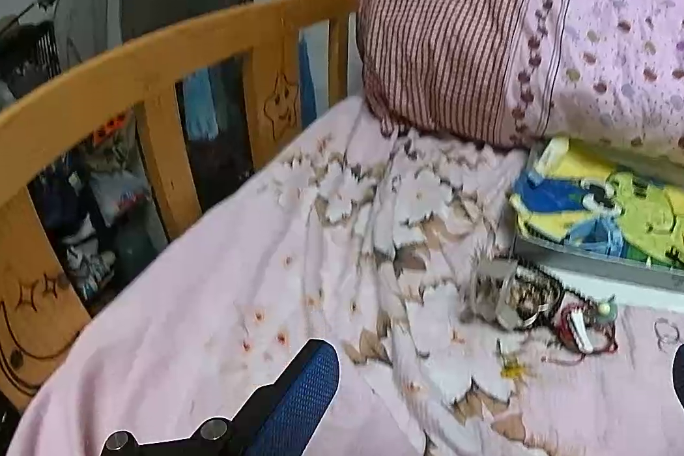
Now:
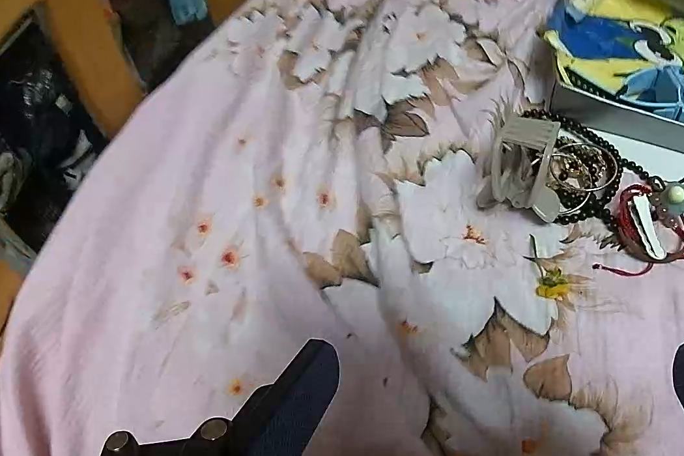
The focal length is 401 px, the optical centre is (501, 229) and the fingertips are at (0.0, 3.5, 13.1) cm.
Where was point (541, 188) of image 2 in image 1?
[504, 306]
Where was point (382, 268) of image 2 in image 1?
[396, 352]
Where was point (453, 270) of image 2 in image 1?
[443, 358]
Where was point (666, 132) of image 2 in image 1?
[598, 266]
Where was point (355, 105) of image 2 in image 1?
[373, 244]
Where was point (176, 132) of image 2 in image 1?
[233, 242]
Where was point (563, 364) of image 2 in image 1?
[519, 418]
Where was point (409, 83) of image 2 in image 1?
[412, 232]
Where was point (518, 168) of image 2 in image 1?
[489, 294]
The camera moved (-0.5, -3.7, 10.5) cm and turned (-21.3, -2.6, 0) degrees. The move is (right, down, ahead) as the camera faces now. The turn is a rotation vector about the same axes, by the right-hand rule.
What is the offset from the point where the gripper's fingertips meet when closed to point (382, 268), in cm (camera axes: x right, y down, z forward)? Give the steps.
Same point in image 1: (396, 352)
Lens distortion: too large to triangulate
Depth ≈ 19.8 cm
Right of the camera ≈ -6.1 cm
Down from the camera ≈ 2.0 cm
Offset = (right, down, depth) − fingertips = (-6.1, 2.0, 19.8) − (0.0, 3.5, 13.1) = (-6.1, -1.5, 6.7) cm
Between the fingers? no
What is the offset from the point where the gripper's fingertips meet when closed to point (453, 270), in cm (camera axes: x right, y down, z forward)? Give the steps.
Same point in image 1: (443, 358)
Lens distortion: too large to triangulate
Depth ≈ 21.5 cm
Right of the camera = (x − centre x) × depth / focal length = (453 − 501) × 21.5 / 401 = -2.6 cm
Down from the camera = (y − centre y) × depth / focal length = (270 − 229) × 21.5 / 401 = 2.2 cm
Offset = (right, down, depth) − fingertips = (-2.6, 2.2, 21.5) − (0.0, 3.5, 13.1) = (-2.6, -1.3, 8.4) cm
Between the fingers? no
